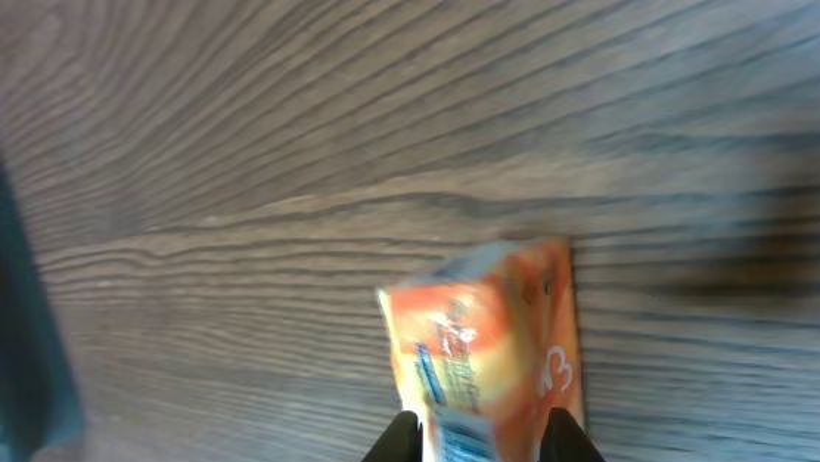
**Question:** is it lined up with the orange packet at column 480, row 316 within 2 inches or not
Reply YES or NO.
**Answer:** YES

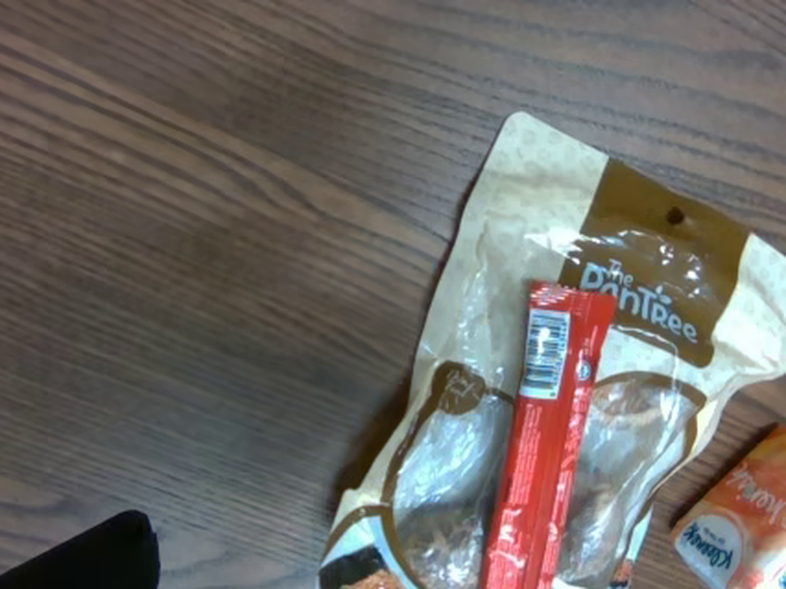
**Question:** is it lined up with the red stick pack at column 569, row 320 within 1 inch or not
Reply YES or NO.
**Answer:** NO

